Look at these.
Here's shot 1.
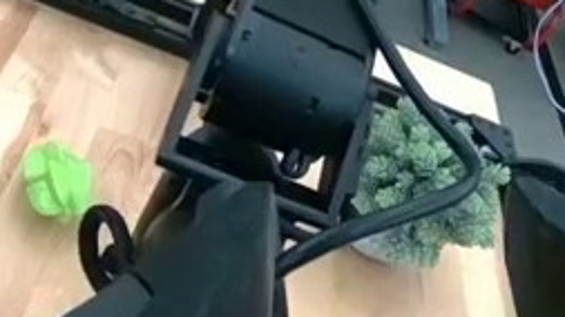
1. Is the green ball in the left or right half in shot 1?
Left.
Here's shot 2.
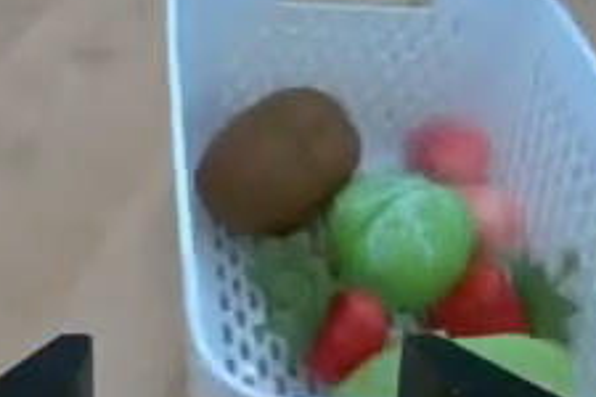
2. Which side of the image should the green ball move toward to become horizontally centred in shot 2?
Left.
